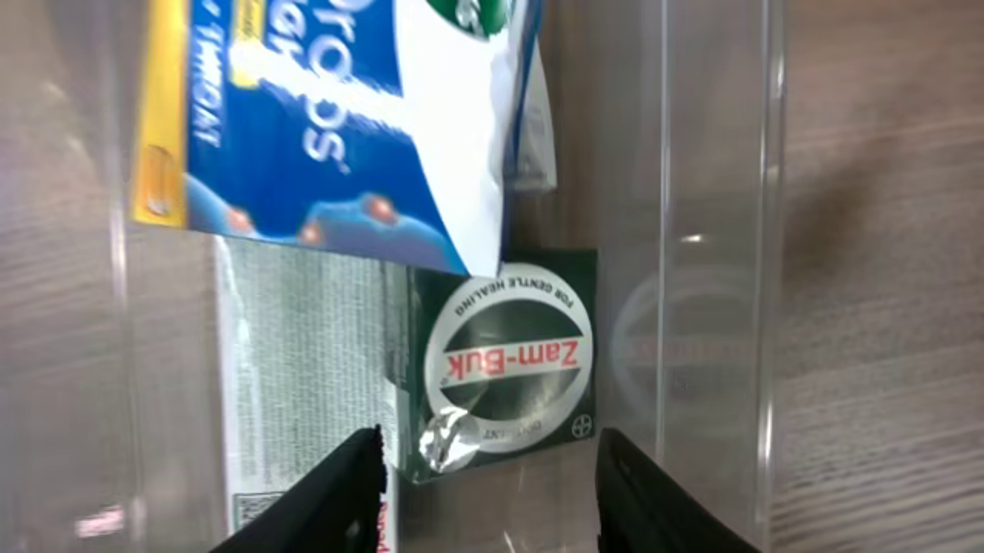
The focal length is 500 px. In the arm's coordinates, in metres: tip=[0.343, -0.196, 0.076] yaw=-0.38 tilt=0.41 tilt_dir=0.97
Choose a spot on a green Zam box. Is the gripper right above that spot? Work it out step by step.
Green Zam box: at (489, 400)
Where the gripper would land: (472, 378)
Gap right in the picture ≈ 0.005 m
Gap up in the picture ≈ -0.008 m
Picture right, in the arm's axes = (cos(yaw), sin(yaw)) = (cos(-0.38), sin(-0.38)) = (0.929, -0.371)
Picture up, in the arm's axes = (-sin(yaw), cos(yaw)) = (0.371, 0.929)
Move = gap right * picture right + gap up * picture up = 0.005 * (0.929, -0.371) + (-0.008) * (0.371, 0.929) = (0.002, -0.009) m
New position = tip + move = (0.343, -0.196) + (0.002, -0.009) = (0.345, -0.205) m
Distance to move = sqrt(0.002^2 + (-0.009)^2) = 0.009 m
Lined up (within 0.02 m)? 0.009 < 0.02, so yes
